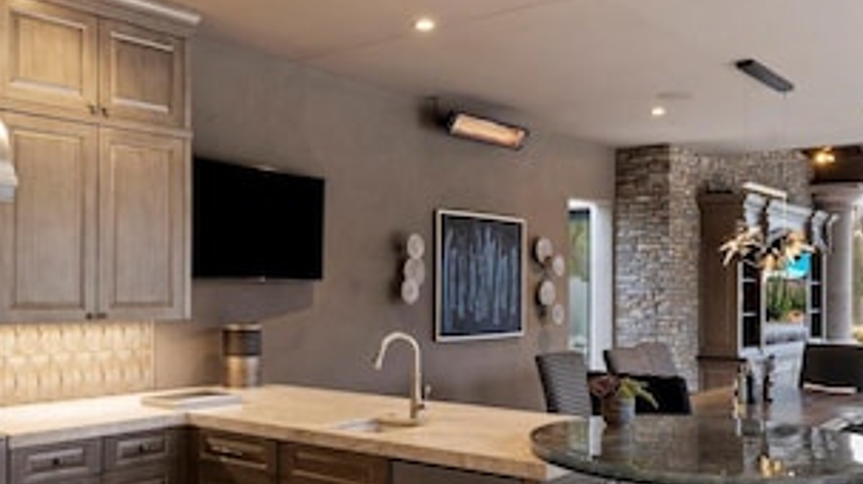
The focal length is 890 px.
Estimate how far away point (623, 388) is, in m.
3.22
